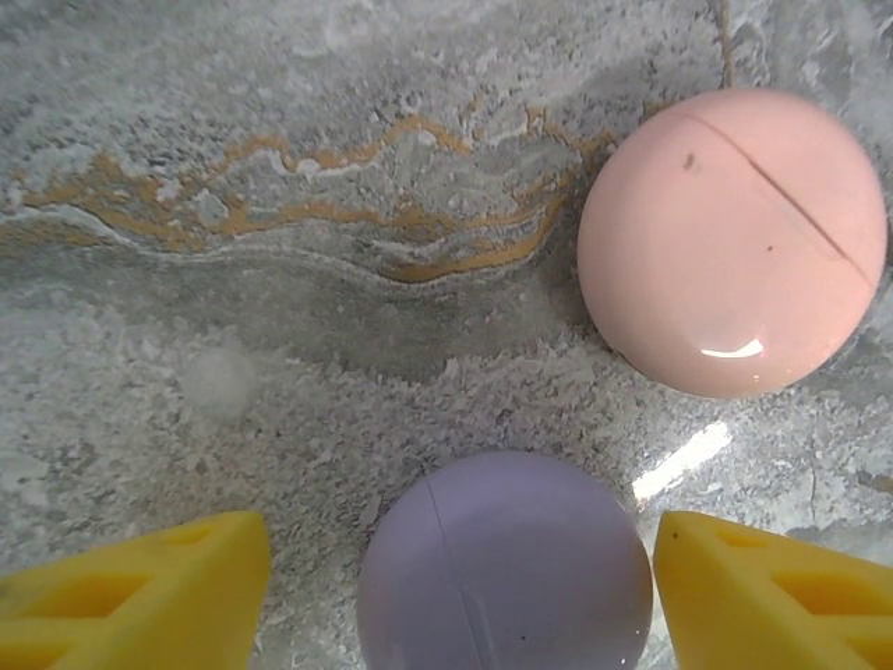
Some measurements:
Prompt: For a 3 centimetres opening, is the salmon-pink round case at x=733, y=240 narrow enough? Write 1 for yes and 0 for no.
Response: 0

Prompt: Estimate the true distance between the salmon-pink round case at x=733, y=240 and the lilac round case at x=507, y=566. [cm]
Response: Approx. 5.9 centimetres.

